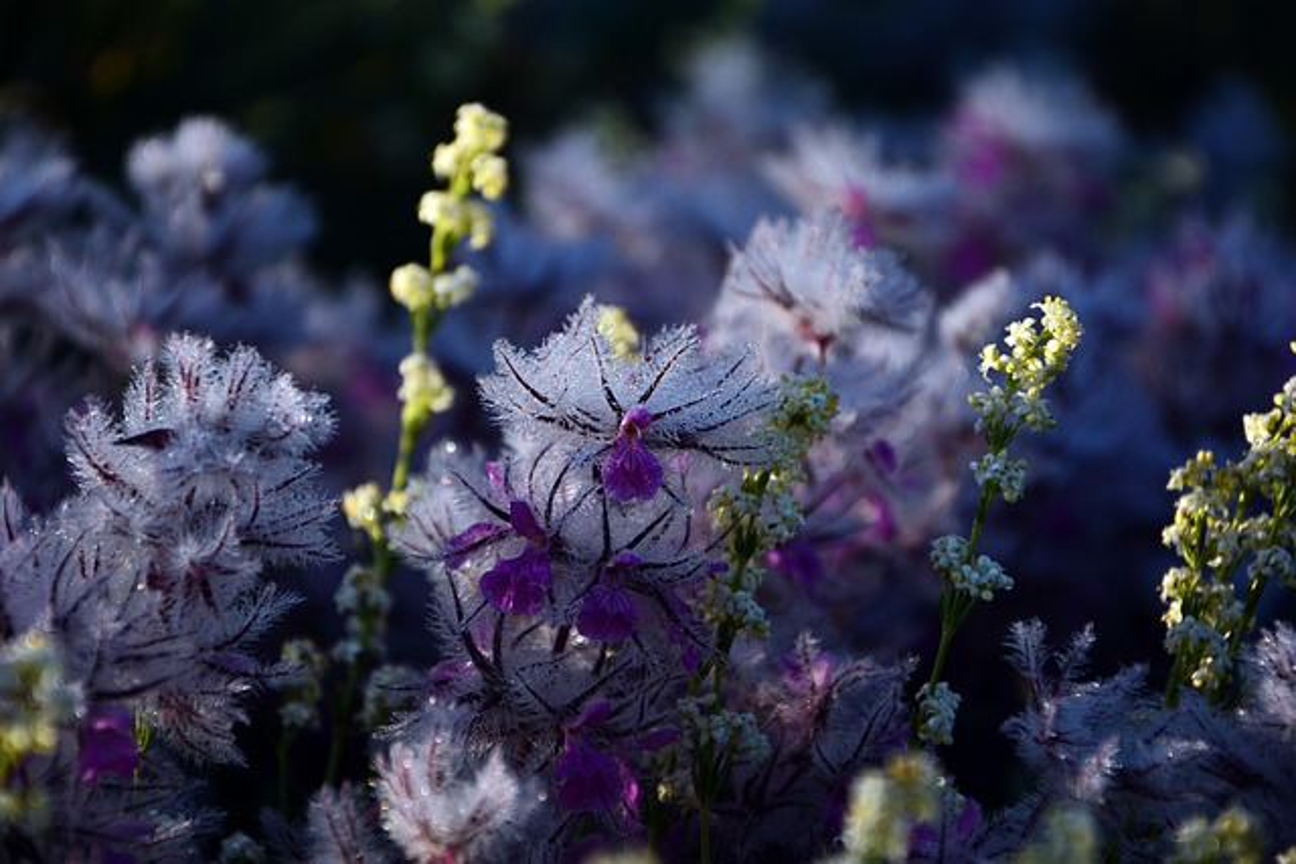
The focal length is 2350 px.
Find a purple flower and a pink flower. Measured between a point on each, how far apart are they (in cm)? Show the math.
Purple flower: pixel (521, 569), depth ~ 29.0 cm
Pink flower: pixel (632, 460), depth ~ 29.0 cm
Gap in the image plane ~ 1.9 cm
Depth gap = 29.0 - 29.0 = 0.0 cm
Total distance = sqrt(gap in the image plane**2 + depth gap**2) = sqrt(1.9**2 + 0.0**2) = 1.9 cm
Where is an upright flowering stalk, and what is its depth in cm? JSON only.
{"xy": [420, 371], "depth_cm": 32.2}
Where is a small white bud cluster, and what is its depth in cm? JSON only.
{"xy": [432, 286], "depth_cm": 32.7}
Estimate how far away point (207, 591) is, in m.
0.292
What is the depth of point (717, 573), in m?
0.302
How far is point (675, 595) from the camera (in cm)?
29.8
